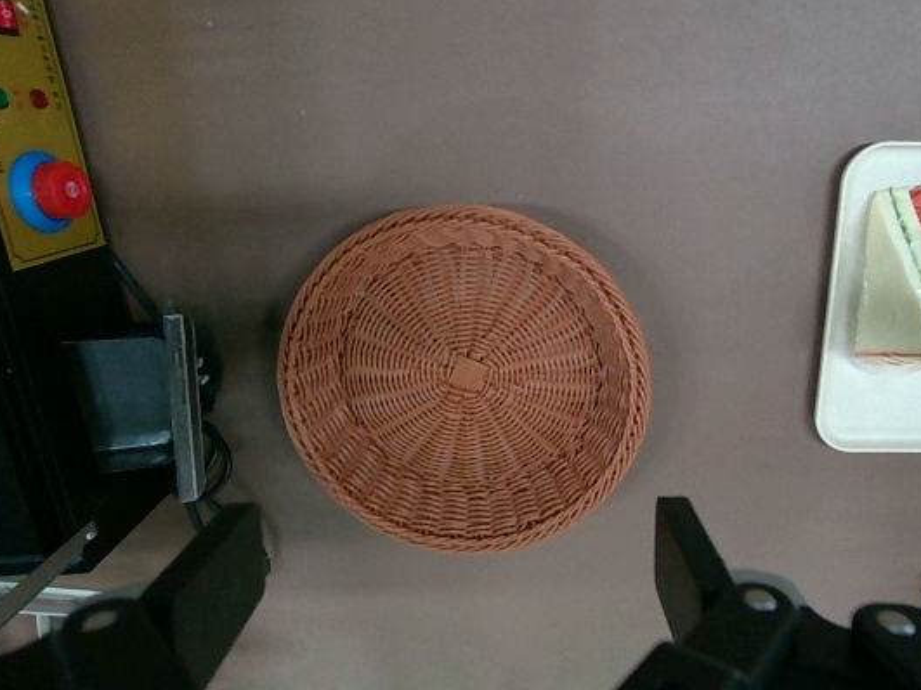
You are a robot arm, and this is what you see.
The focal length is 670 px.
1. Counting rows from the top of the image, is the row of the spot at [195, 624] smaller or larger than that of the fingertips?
larger
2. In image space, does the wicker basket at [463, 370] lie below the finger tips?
no
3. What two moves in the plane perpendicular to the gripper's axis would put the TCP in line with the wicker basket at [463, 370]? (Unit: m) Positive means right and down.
(-0.056, 0.088)
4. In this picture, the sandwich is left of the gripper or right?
right
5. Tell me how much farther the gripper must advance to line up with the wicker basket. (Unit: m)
0.398
